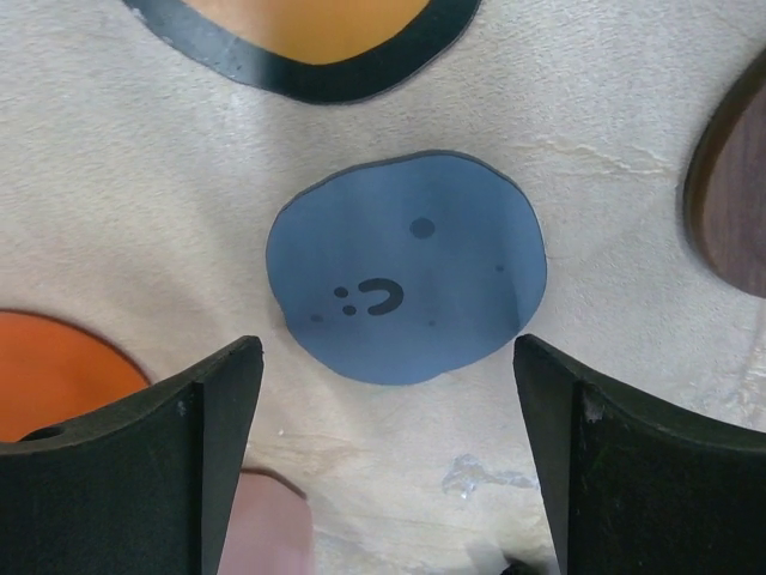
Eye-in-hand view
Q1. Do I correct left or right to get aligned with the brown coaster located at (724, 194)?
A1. Right, as far as I can tell.

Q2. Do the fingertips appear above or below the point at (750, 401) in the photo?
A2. In the photo, the fingertips are above the point at (750, 401).

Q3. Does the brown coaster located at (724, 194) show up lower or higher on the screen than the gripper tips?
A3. In the picture, the brown coaster located at (724, 194) appears higher than the gripper tips.

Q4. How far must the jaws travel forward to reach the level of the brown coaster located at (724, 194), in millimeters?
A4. Approximately 10 millimeters.

